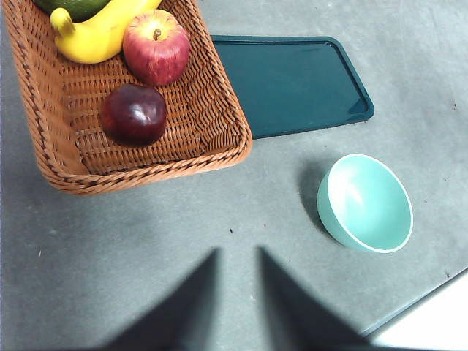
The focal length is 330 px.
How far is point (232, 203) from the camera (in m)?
0.38
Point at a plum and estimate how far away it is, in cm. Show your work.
Position in the image: (133, 114)
Edge pixels: (99, 115), (166, 115)
Apparent span = 166 - 99 = 67 px
True span ~ 6.3 cm
Depth = focal length * true span / apparent span = 330 * 6.3 / 67 = 31.0 cm
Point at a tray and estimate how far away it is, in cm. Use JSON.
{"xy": [289, 83], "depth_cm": 49.2}
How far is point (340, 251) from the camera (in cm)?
41.1
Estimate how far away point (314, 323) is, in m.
0.07
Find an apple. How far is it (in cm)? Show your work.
Position in the image: (157, 45)
Edge pixels: (122, 47), (189, 47)
Apparent span = 189 - 122 = 67 px
True span ~ 6.9 cm
Depth = focal length * true span / apparent span = 330 * 6.9 / 67 = 34.0 cm
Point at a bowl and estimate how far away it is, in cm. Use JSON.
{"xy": [365, 202], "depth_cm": 45.6}
